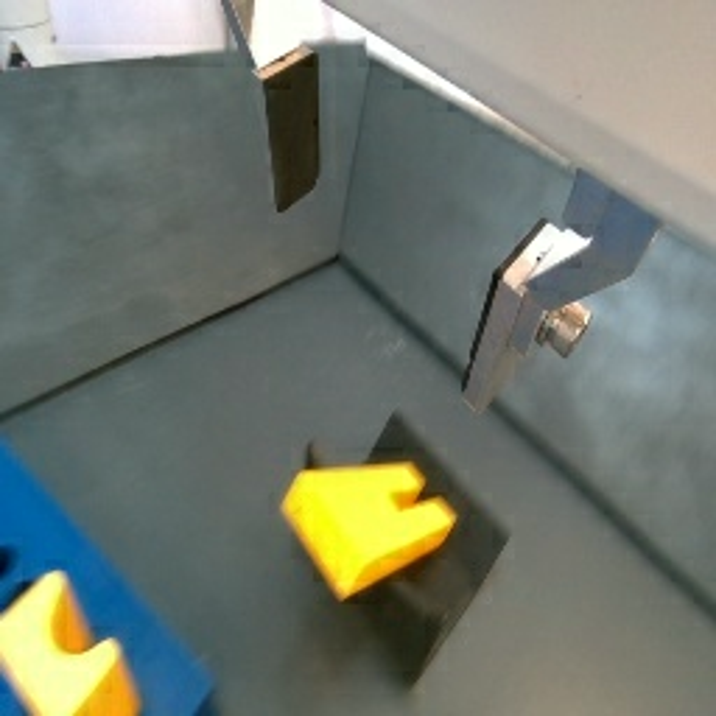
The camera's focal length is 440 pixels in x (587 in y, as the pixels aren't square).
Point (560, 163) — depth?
47.3cm.
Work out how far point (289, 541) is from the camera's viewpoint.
34.1cm.
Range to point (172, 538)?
32.7cm.
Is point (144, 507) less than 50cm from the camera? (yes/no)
Yes.
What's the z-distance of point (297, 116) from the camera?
14.4cm.
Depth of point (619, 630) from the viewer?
33.6cm.
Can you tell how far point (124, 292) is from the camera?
41.8cm.
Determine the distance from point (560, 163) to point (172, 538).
47.1cm.
